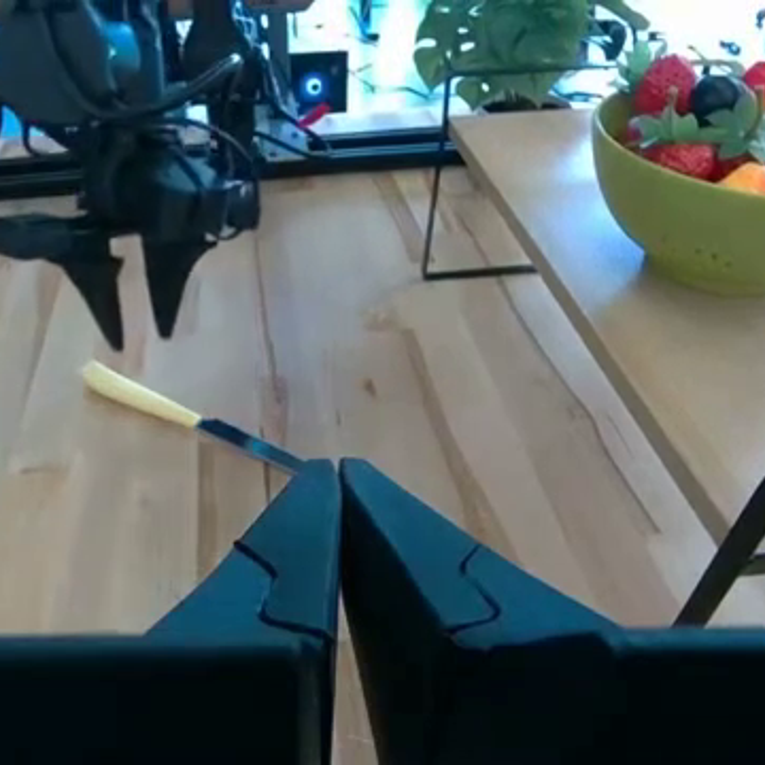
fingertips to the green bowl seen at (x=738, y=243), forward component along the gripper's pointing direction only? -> 0.193 m
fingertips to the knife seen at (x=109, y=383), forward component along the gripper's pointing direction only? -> 0.385 m
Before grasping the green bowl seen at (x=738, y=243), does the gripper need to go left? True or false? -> False
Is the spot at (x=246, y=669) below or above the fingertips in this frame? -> Below
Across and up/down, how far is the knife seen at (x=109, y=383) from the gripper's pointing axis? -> Left by 0.140 m, then down by 0.128 m
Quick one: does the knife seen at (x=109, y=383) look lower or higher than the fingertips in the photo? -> Higher
